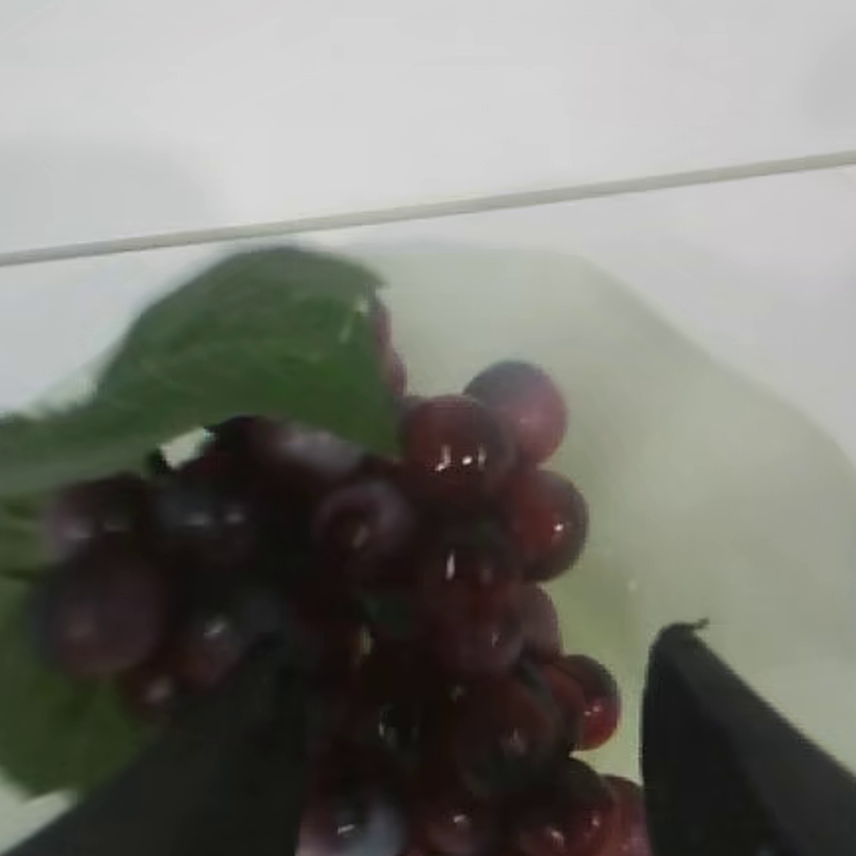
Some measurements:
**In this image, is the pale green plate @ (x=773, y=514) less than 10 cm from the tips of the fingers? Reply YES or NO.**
NO

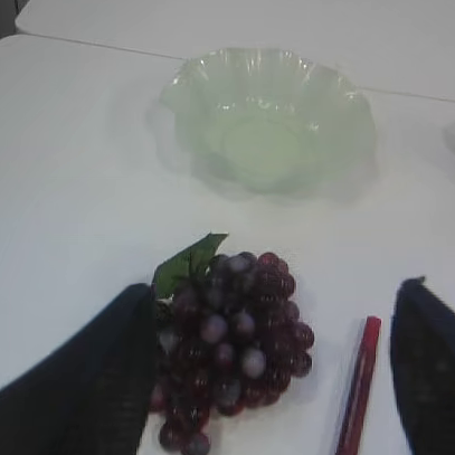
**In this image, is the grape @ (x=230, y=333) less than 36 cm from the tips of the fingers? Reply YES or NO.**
YES

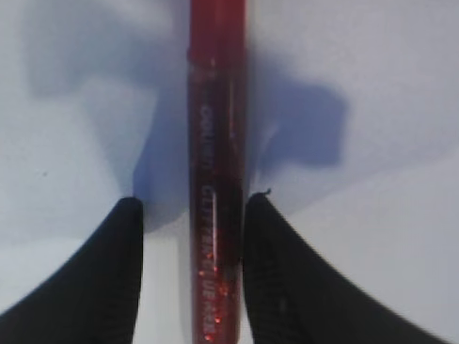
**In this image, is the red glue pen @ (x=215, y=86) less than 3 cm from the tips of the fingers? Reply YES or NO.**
NO

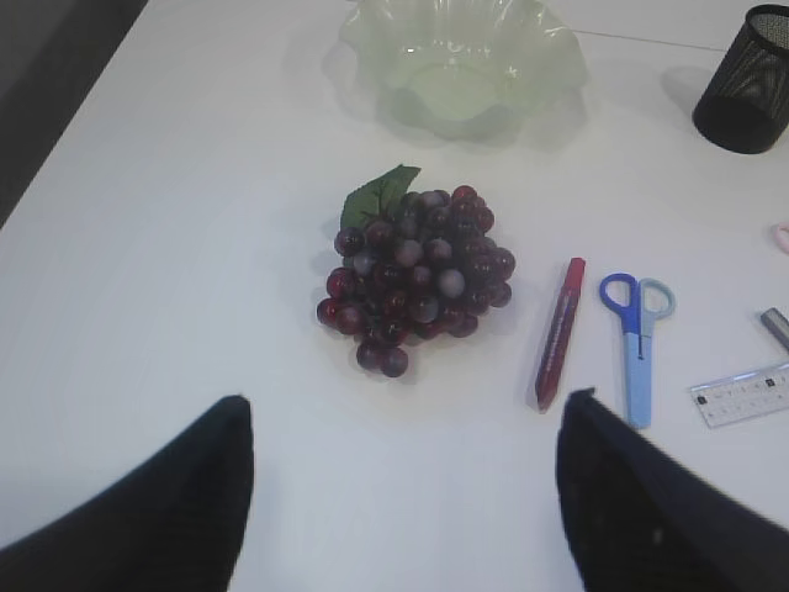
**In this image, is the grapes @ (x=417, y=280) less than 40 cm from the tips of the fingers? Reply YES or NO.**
YES

